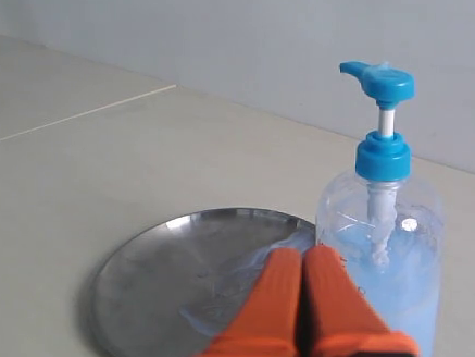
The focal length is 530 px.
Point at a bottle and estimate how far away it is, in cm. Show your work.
Position in the image: (379, 214)
Edge pixels: (319, 208), (440, 215)
Apparent size = sqrt((440 - 319)**2 + (215 - 208)**2) = 121 px
Physical size ~ 8.4 cm
Distance = focal length * physical size / apparent size = 530 * 8.4 / 121 = 36.8 cm
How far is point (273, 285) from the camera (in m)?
0.097
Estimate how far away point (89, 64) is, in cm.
126.8
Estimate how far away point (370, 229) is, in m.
0.349
